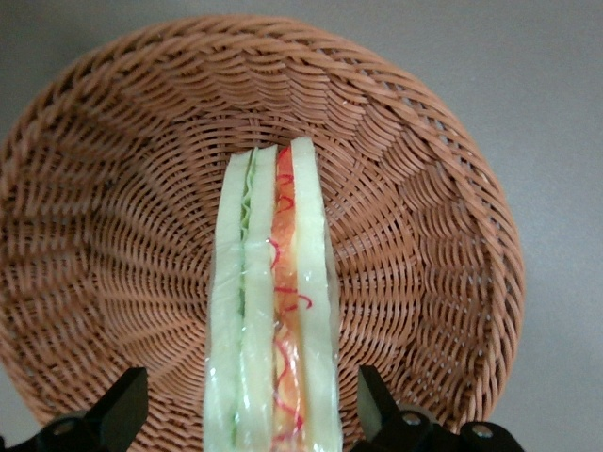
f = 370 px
Please tell me the depth of the triangular white-bread sandwich at (271, 311) as seen from the camera. Roughly is fine. about 6 inches
What's the depth to the spot at (305, 315)? Roughly is fine. about 6 inches
what is distance of the spot at (183, 82) to the camera
Roughly is fine. about 7 inches
